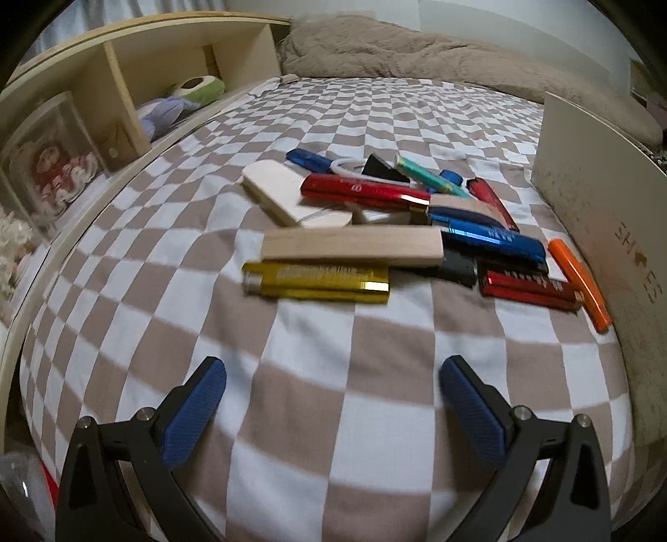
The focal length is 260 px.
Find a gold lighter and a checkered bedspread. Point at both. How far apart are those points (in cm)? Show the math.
Gold lighter: at (272, 279), depth ≈ 12.8 cm
Checkered bedspread: at (332, 437), depth ≈ 8.7 cm
Offset across the image ≈ 6.9 cm
Depth offset = 12.8 - 8.7 = 4.1 cm
Straight-line distance = √(offset across the image² + depth offset²) = √(6.9² + 4.1²) = 8.0 cm
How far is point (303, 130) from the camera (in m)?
0.309
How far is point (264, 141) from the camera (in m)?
0.293
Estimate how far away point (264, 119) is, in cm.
37.1
